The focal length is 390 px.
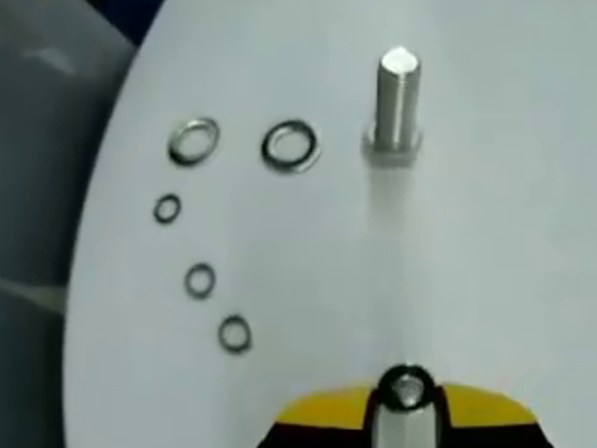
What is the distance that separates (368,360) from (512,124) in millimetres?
162

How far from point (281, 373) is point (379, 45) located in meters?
0.22

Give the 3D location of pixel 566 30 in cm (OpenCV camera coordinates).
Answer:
(20.9, -16.1, 23.5)

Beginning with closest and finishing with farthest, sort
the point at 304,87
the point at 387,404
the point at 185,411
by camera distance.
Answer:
the point at 387,404, the point at 185,411, the point at 304,87

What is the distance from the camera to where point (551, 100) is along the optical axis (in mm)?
209

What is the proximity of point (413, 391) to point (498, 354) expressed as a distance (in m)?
0.07

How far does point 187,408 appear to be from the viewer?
177 mm

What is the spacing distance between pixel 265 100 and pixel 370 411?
0.20 metres

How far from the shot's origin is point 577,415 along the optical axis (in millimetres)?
137

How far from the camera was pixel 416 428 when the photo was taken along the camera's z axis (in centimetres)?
15.4

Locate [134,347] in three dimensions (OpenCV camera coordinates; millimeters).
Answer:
(-93, 65, 194)

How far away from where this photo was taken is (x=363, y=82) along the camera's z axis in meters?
0.24

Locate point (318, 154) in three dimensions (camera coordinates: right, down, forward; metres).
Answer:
(0.011, -0.039, 0.219)

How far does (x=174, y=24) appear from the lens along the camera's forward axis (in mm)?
301

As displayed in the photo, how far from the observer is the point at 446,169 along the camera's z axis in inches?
7.97

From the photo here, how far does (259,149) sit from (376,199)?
7.6cm

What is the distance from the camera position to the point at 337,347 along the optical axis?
176mm

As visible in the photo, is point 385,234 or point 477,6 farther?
point 477,6

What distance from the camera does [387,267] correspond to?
187 mm

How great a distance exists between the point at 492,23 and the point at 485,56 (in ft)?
0.15

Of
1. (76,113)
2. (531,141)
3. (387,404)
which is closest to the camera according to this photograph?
(387,404)

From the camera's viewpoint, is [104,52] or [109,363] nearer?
[109,363]

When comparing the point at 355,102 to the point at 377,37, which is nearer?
the point at 355,102
